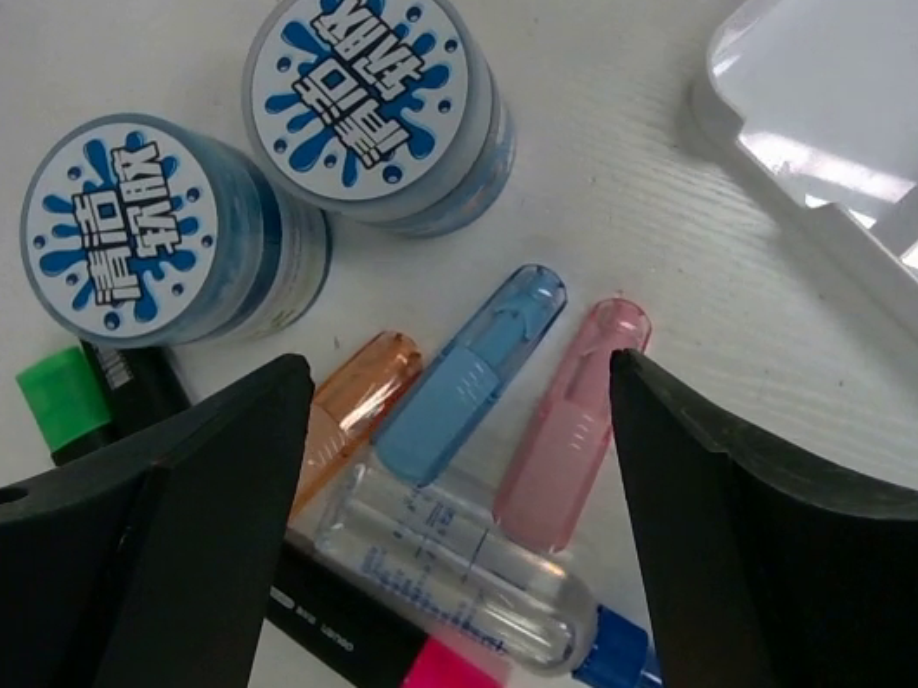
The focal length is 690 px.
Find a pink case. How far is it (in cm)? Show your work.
Location: (562, 449)
Edges: (522, 542), (624, 300)
Span in the image = √((624 − 522)² + (542 − 300)²) = 263 px
Actual span ≈ 8.3 cm
Depth = focal length × actual span ÷ span in the image = 690 × 8.3 ÷ 263 = 21.8 cm
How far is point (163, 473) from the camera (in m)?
0.083
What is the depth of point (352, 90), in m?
0.173
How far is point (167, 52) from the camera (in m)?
0.256
